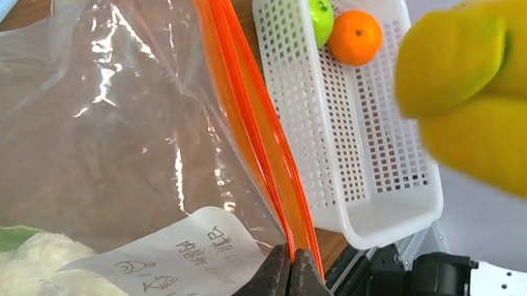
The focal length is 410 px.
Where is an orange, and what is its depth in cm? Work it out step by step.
Position in the image: (355, 39)
Edge pixels: (348, 63), (365, 12)
Size in pixels = sqrt((365 - 348)^2 + (63 - 12)^2) = 54 px
Real size: about 7.1 cm
Distance = focal length * real size / size in pixels = 410 * 7.1 / 54 = 53.9 cm
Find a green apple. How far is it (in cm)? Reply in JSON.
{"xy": [321, 8], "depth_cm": 46.1}
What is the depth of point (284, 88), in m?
0.45
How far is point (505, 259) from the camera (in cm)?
77.3
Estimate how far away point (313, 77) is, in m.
0.38
